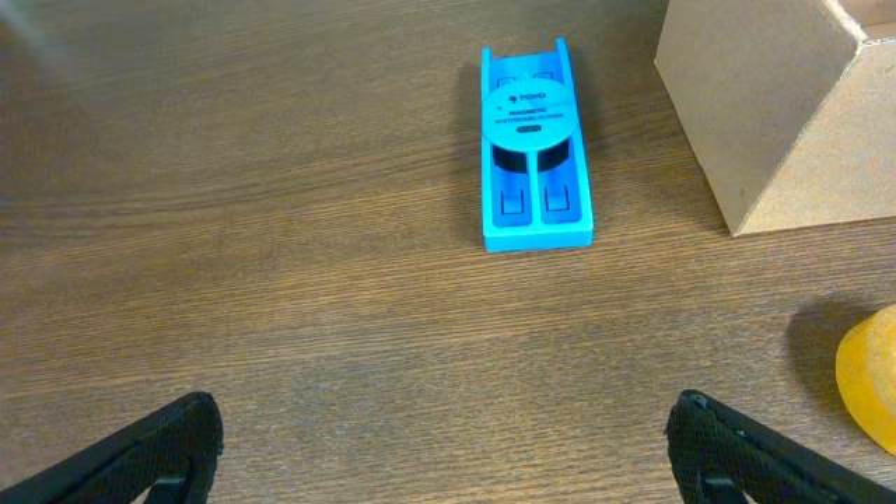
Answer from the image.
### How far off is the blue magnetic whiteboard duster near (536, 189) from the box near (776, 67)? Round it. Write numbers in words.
Ten centimetres.

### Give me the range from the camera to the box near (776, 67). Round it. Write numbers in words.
Sixteen centimetres.

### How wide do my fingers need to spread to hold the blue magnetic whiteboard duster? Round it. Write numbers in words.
Five centimetres.

